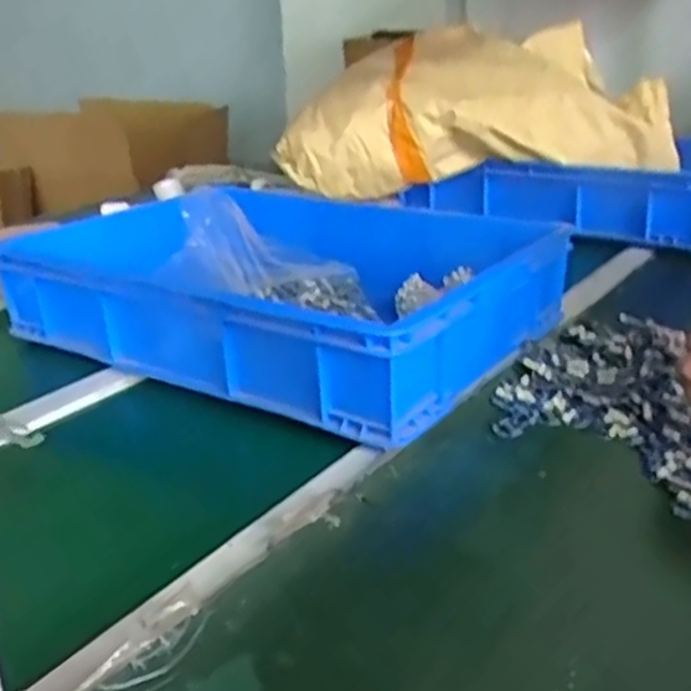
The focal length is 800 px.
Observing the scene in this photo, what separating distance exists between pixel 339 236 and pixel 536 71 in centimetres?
49.2

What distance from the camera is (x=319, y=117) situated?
4.331 ft

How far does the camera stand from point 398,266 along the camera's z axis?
1.069 m

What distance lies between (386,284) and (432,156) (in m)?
0.453

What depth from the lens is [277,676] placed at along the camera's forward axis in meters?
0.495

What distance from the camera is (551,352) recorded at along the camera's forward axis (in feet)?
2.939

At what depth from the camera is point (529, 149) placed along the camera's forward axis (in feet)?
4.454

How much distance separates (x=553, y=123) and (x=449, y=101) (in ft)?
0.582

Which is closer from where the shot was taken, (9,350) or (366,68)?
(9,350)

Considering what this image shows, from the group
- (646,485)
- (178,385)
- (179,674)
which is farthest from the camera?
(178,385)

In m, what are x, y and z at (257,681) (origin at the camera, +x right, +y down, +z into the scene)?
(-0.053, 0.203, 0.483)

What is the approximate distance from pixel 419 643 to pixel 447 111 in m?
1.008

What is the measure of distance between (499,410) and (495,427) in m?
0.029

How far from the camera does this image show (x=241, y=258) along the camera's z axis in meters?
0.966

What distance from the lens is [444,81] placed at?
1.294 m

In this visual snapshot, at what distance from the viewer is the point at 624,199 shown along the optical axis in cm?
127.0

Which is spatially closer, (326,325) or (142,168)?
(326,325)

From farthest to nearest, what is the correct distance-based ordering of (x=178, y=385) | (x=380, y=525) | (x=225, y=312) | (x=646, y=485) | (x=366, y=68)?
(x=366, y=68)
(x=178, y=385)
(x=225, y=312)
(x=646, y=485)
(x=380, y=525)

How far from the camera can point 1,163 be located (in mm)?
2599

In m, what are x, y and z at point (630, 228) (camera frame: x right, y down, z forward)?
(0.458, -0.187, 1.288)

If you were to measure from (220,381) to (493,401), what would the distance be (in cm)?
27.8

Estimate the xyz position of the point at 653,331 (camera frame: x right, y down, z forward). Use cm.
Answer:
(37.1, -1.6, 96.6)

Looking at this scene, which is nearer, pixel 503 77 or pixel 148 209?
pixel 148 209
